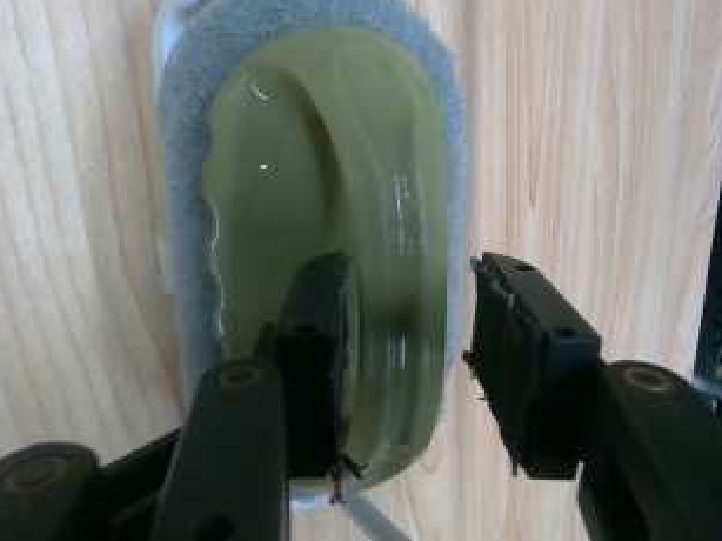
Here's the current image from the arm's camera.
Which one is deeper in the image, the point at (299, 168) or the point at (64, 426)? The point at (64, 426)
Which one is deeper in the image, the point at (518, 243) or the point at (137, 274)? The point at (518, 243)
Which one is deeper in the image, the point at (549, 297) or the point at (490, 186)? The point at (490, 186)
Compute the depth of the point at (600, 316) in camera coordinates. 28.8 centimeters
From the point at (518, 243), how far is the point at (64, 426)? 18.9 centimeters
